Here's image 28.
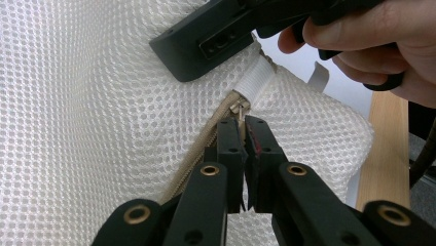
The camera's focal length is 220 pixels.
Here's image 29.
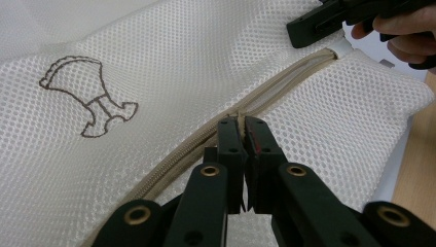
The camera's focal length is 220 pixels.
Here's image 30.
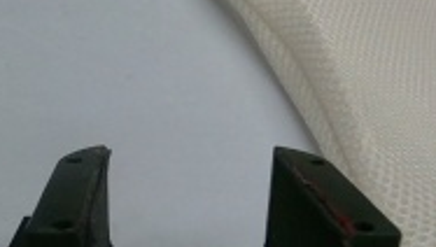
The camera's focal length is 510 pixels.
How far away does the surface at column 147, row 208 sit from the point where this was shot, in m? 0.180 m
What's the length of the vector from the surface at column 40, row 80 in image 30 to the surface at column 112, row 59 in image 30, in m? 0.036 m
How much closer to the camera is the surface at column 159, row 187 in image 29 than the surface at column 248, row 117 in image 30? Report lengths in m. 0.116 m
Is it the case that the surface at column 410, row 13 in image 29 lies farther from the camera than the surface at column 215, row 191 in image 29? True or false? True
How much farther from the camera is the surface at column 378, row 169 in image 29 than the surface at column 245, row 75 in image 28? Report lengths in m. 0.033 m
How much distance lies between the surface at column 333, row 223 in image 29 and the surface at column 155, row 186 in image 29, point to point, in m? 0.084 m
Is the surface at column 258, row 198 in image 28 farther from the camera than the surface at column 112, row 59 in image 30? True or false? False
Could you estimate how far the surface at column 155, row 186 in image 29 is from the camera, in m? 0.111 m
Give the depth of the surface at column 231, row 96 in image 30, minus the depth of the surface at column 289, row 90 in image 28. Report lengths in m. 0.087 m
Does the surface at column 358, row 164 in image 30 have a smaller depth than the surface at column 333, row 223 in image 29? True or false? False
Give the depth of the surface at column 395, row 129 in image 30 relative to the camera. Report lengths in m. 0.232 m
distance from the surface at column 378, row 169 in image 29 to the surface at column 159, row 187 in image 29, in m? 0.153 m
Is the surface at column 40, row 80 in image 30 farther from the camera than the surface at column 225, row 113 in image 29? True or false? True
